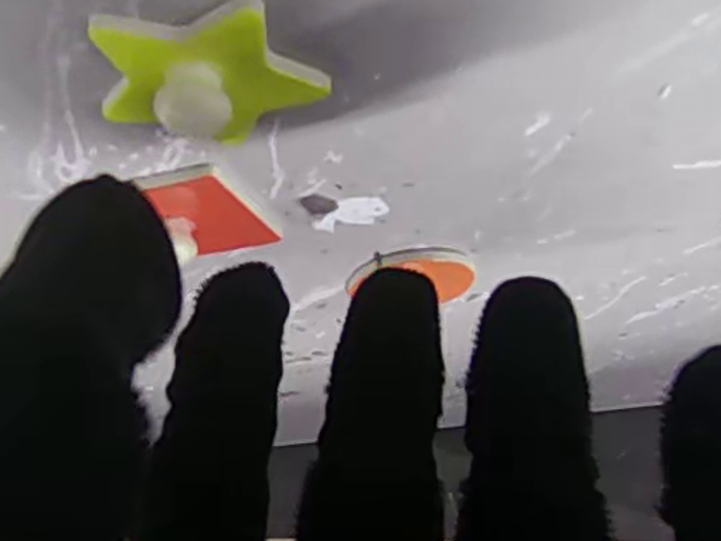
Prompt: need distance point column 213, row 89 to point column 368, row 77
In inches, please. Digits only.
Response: 1.2

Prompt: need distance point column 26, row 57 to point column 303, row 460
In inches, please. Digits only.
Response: 18.7

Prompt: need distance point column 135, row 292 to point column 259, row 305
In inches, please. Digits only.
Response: 1.9

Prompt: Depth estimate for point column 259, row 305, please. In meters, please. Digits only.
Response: 0.127

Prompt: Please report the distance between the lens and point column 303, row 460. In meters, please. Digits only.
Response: 0.573

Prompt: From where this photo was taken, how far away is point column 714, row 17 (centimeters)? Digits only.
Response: 14.2

